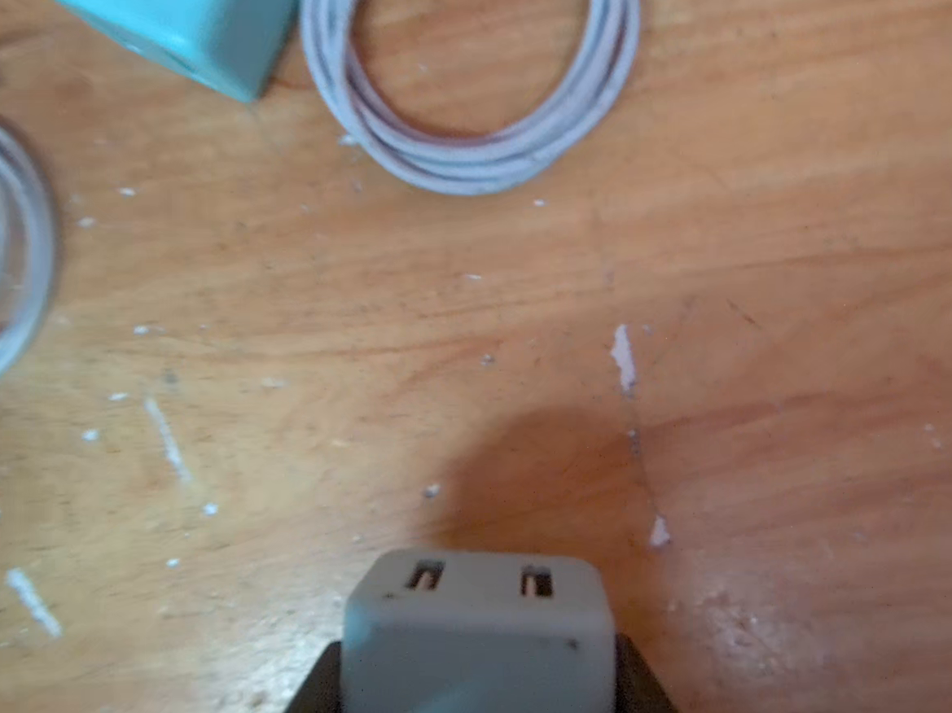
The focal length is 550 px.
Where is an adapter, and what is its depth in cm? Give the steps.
Pixel: (478, 649)
Opposite edges: (340, 703), (614, 703)
Span in pixels = 614 - 340 = 274 px
Physical span ≈ 3.6 cm
Distance from the camera = focal length * physical span / span in pixels = 550 * 3.6 / 274 = 7.2 cm
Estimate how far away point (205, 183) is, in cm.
12.8
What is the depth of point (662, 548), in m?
0.111
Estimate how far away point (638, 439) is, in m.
0.112
